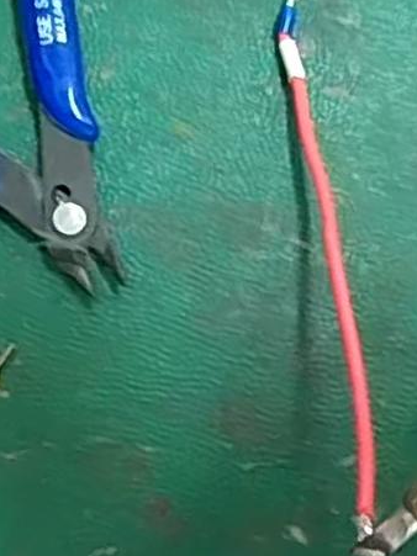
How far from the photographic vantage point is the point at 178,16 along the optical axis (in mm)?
217

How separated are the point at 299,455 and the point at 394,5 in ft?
0.36

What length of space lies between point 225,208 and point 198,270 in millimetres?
16

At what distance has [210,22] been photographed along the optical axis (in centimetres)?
21.7

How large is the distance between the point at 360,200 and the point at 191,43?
5.6cm

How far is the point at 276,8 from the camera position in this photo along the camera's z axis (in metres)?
0.22

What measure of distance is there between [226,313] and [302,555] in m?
0.06

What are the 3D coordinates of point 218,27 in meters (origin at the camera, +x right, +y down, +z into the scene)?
(0.002, -0.060, 0.217)

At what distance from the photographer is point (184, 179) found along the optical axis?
0.21m

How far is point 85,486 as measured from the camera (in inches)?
7.55

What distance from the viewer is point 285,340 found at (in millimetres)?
201

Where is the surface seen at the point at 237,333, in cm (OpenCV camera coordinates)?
(0.6, 1.3, 20.1)

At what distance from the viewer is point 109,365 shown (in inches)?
7.77

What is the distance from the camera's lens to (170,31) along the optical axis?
0.711 feet

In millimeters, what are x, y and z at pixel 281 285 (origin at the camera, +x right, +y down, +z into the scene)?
(17, 2, 203)

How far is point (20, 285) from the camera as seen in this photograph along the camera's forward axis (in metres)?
0.20

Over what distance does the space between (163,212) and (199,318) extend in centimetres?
2.7

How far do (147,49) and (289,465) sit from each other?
0.10 metres
